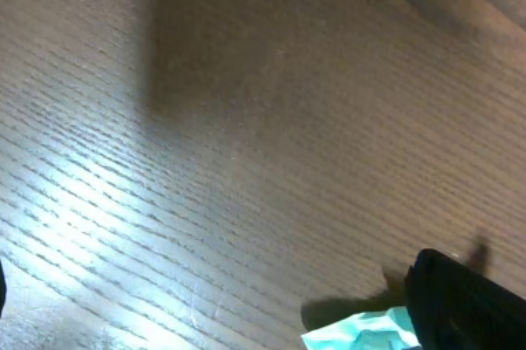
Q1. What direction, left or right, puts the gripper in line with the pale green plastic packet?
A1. Right

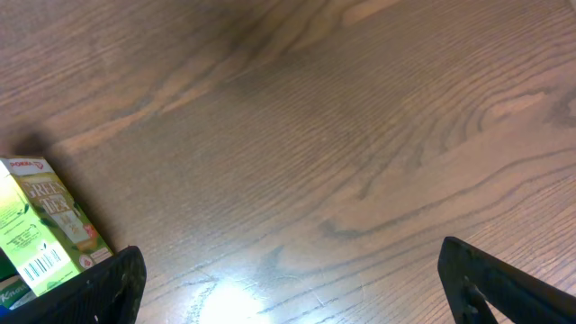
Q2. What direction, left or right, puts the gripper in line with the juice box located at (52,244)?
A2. Left

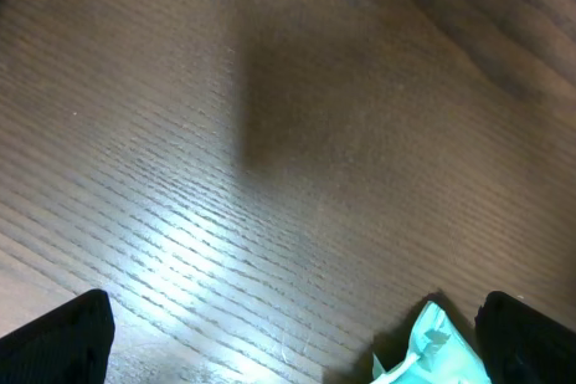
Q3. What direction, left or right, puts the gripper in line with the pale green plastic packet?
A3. Right

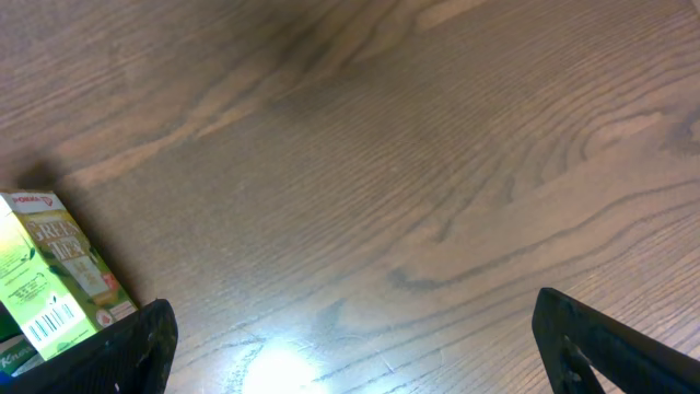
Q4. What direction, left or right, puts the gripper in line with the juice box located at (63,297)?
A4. Left

